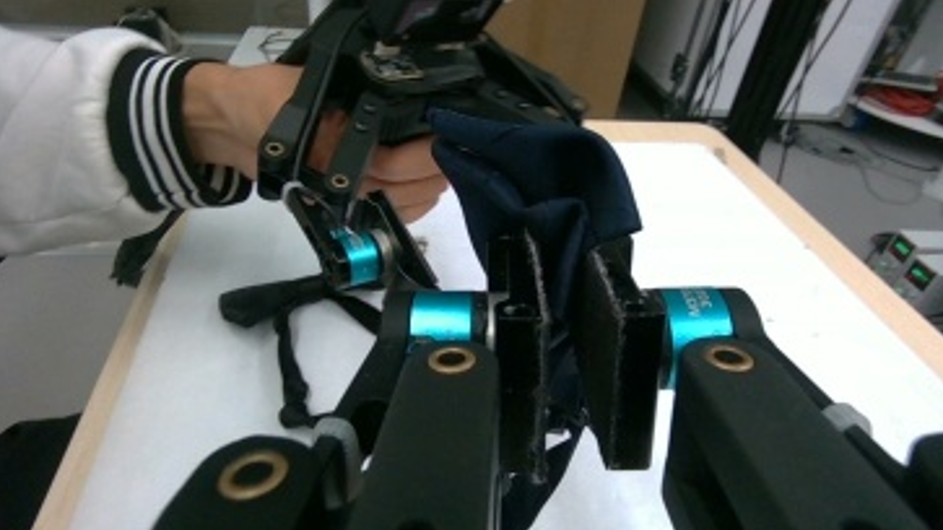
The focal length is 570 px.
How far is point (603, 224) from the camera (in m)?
0.108
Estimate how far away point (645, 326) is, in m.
0.081
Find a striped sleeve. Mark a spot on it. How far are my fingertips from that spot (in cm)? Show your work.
Where the fingertips would meet: pixel (541, 281), depth ~ 11.2 cm
Striped sleeve: pixel (172, 183), depth ~ 27.4 cm
Forward = object depth - fingertip depth = 27.4 - 11.2 = 16.2 cm
Right of the fingertips ~ -16.7 cm
Down from the fingertips ~ -3.8 cm
Straight-line distance = sqrt(forward**2 + right**2 + down**2) = sqrt(16.2**2 + (-16.7)**2 + (-3.8)**2) = 23.6 cm
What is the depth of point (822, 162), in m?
2.231
